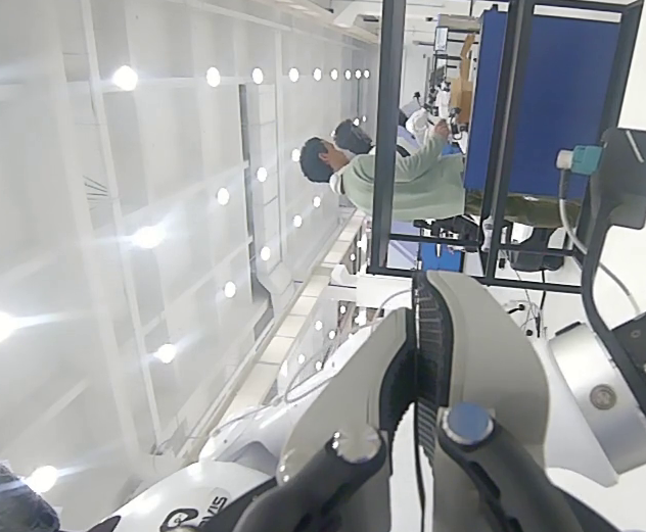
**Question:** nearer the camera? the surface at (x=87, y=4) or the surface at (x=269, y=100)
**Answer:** Closer: the surface at (x=87, y=4)

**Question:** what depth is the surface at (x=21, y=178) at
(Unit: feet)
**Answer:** It's roughly 12.5 ft from the lens.

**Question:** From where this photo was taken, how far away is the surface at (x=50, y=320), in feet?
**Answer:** That's 13.3 ft.

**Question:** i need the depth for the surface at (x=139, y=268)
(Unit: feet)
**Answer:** The depth is 16.1 ft.

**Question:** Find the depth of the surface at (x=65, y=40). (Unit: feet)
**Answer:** 13.5 ft, roughly.

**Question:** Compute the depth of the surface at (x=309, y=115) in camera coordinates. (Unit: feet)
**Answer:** I'd estimate 23.2 ft.

